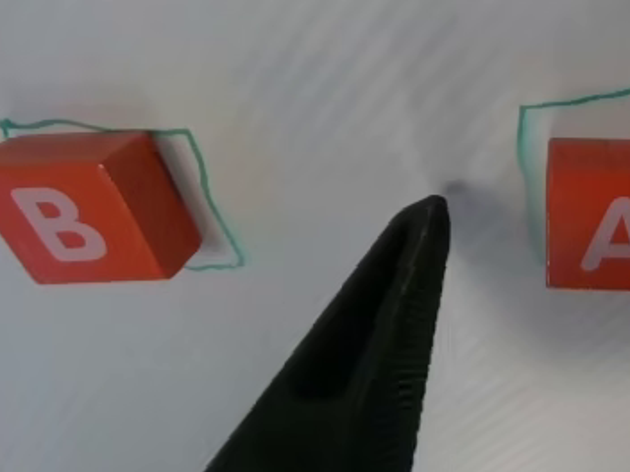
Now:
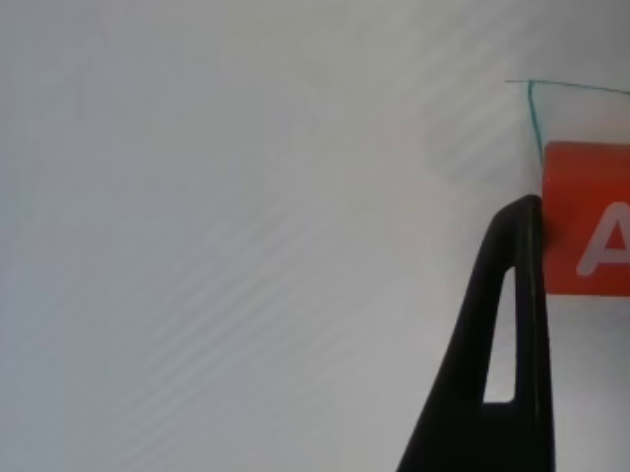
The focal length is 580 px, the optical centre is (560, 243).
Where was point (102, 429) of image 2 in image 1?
out of view
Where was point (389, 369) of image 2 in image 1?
out of view
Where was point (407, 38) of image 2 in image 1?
out of view
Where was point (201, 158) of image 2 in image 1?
out of view
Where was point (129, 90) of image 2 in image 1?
out of view
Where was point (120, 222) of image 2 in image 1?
out of view
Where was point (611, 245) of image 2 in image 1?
moved
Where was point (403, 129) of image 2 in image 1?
out of view
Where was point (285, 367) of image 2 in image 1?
out of view
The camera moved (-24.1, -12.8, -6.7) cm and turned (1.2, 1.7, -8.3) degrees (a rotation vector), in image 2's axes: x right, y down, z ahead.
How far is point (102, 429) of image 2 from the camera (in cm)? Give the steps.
Match in image 1: out of view, so can't triangulate
Depth ≈ 18.6 cm
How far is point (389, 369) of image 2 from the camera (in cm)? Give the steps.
Match in image 1: out of view, so can't triangulate
Depth ≈ 16.3 cm
